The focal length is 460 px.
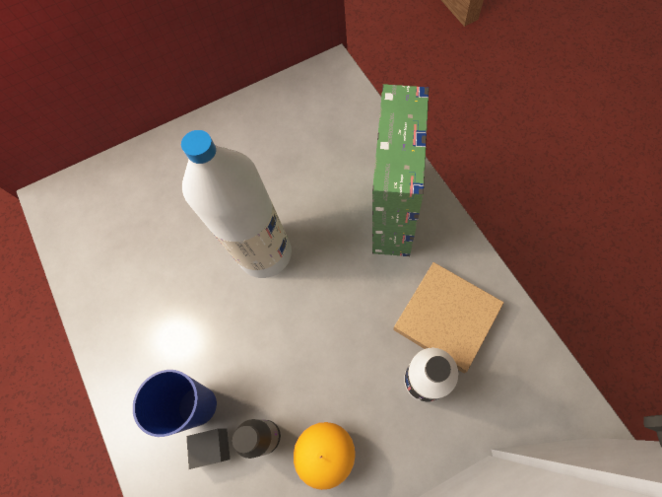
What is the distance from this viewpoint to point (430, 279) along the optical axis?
0.691 metres

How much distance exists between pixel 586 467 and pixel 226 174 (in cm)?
43.1

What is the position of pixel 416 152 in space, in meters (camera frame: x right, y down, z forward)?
(0.106, -0.119, 0.555)

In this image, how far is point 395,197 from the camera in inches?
21.70

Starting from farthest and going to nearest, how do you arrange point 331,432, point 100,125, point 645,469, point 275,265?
point 100,125 → point 275,265 → point 331,432 → point 645,469

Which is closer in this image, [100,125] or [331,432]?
[331,432]

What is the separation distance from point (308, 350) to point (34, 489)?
4.127ft

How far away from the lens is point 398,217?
0.602m

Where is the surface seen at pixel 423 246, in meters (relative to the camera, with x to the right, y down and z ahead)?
(0.152, -0.004, 0.739)

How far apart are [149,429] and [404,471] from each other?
0.336 m

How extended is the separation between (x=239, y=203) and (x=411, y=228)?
0.239 m

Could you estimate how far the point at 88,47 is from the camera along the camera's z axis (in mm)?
685

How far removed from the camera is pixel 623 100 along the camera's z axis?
5.795 ft

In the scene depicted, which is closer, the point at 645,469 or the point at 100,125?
the point at 645,469

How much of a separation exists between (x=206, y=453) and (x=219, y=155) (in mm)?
391

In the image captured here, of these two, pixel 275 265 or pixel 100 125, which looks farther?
pixel 100 125

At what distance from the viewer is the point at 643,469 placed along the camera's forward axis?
0.973 ft

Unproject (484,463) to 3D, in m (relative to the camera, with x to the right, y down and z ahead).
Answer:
(0.201, 0.283, 0.583)

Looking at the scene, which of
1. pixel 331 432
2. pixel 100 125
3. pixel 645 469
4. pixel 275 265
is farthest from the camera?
pixel 100 125

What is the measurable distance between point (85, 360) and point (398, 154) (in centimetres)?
55.7

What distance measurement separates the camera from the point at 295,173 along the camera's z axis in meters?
0.809

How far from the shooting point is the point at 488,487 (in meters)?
0.462

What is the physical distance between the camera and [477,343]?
0.650 m
